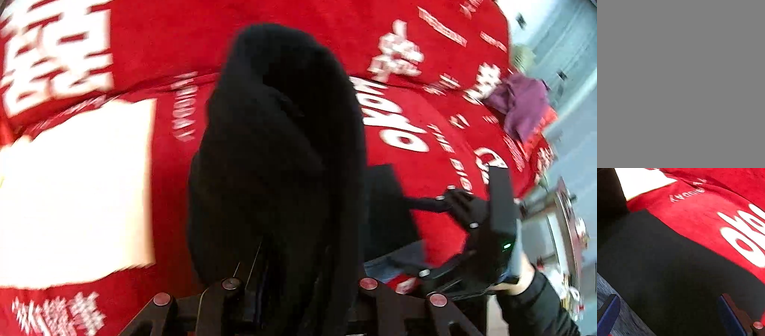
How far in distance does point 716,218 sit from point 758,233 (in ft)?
0.384

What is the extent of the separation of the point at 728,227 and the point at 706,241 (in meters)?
0.085

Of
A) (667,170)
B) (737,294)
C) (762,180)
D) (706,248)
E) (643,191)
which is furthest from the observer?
(667,170)

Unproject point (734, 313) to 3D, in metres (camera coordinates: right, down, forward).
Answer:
(0.036, 0.040, 0.083)

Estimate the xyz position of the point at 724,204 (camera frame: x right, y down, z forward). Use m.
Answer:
(0.137, -0.149, 0.418)

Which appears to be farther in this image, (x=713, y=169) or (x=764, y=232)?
(x=713, y=169)

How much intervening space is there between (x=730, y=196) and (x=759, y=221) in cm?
12.4

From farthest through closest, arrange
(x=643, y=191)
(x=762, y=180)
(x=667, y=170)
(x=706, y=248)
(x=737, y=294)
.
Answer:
1. (x=667, y=170)
2. (x=643, y=191)
3. (x=762, y=180)
4. (x=706, y=248)
5. (x=737, y=294)

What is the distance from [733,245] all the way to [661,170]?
48.0cm

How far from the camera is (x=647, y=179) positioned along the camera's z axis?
0.471 meters

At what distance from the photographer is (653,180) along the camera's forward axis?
47.2 centimetres

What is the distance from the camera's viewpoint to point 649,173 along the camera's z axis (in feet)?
1.646

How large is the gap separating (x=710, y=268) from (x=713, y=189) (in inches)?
14.51

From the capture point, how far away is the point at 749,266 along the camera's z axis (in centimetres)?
25.1

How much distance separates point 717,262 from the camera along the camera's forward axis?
0.221 metres

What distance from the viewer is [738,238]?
304mm

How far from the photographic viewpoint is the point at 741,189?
1.310 feet

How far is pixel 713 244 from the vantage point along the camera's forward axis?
0.279m

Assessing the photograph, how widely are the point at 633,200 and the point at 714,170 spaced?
287 millimetres

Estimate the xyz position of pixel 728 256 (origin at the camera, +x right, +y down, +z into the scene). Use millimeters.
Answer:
(90, 7, 262)

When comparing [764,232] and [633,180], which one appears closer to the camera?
[764,232]

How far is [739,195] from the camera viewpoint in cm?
41.3
